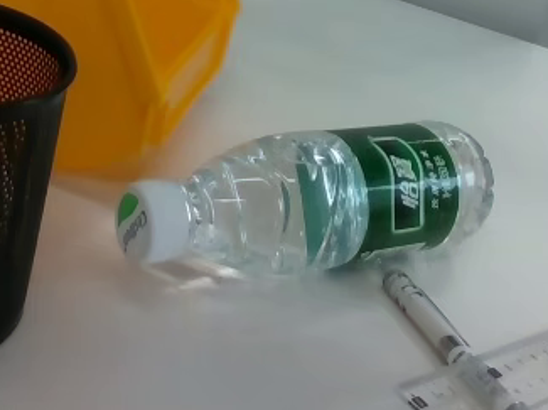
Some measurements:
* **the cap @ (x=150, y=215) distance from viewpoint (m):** 0.389
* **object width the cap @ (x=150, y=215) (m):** 0.029
